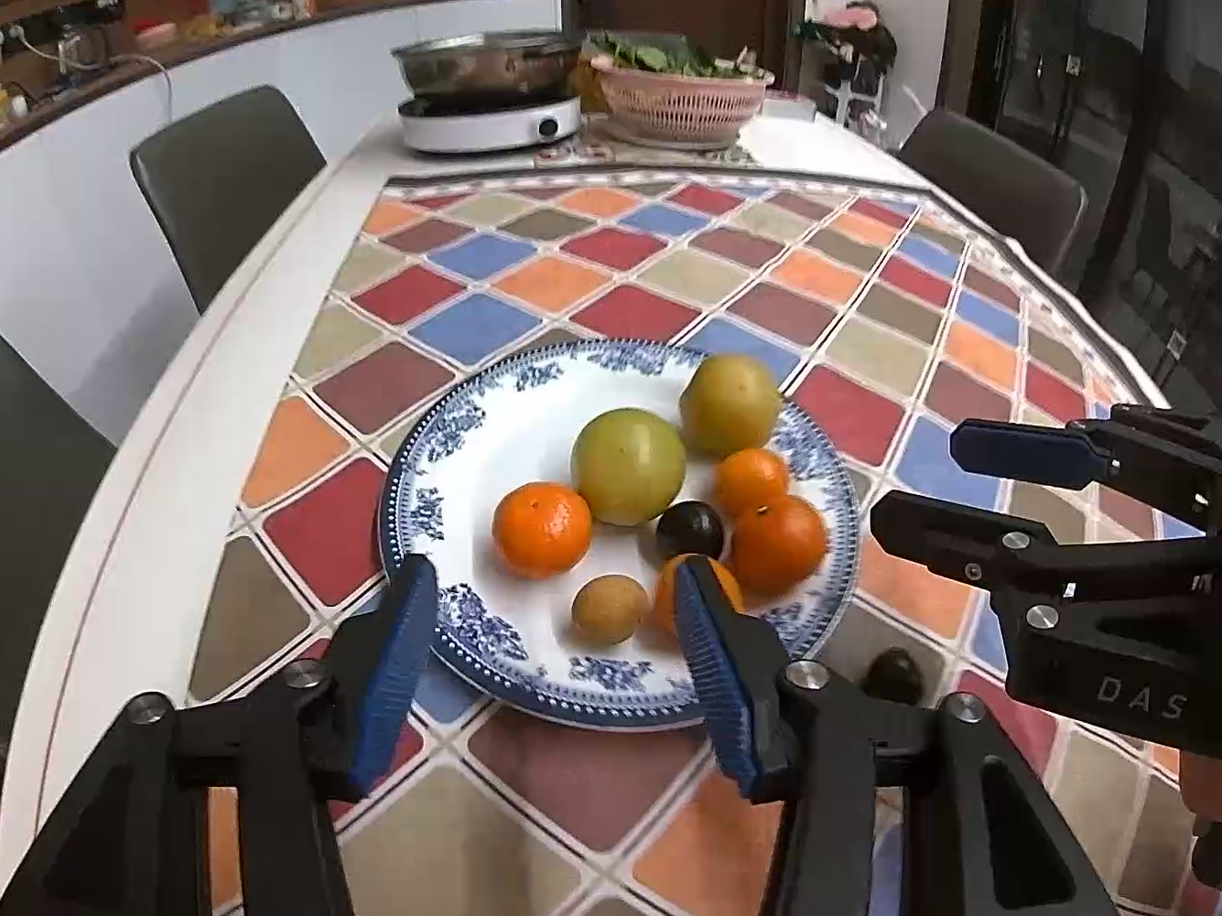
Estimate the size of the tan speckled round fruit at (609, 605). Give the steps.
Real size ≈ 2.8 cm
Edge pixels: (588, 640), (628, 576)
Size in the image = sqrt((628 - 588)^2 + (640 - 576)^2) = 75 px
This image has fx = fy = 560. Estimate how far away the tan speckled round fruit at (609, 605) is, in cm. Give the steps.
Distance = focal length * real size / size in the image = 560 * 2.8 / 75 = 20.9 cm
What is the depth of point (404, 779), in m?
0.169
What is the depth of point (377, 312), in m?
0.388
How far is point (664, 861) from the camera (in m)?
0.145
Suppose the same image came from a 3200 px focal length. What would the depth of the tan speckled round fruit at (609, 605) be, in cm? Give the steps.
Distance = focal length * real size / size in the image = 3200 * 2.8 / 75 = 119.5 cm
